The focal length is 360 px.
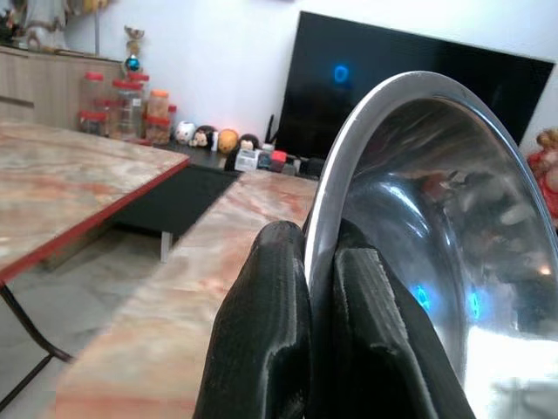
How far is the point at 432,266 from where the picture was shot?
0.570 ft

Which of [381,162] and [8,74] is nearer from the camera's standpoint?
[381,162]

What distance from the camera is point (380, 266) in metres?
0.07

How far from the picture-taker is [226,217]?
614mm

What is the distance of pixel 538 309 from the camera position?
0.17 metres

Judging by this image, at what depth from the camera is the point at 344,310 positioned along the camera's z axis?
0.06m

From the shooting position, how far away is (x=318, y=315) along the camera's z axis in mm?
71

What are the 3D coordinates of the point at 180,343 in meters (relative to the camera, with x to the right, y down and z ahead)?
(-0.093, 0.120, 0.323)

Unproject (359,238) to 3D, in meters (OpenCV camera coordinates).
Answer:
(0.017, 0.006, 0.078)

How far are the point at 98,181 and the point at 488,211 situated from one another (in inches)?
26.48

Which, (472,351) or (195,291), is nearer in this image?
(472,351)

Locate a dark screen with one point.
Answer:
(401, 54)

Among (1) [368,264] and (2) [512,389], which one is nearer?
(1) [368,264]

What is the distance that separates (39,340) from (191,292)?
2.890 feet

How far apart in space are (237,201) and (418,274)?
22.06 inches

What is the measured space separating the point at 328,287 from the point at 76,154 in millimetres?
902

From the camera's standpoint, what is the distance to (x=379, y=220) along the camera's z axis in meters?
0.16

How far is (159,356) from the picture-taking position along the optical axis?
1.001ft
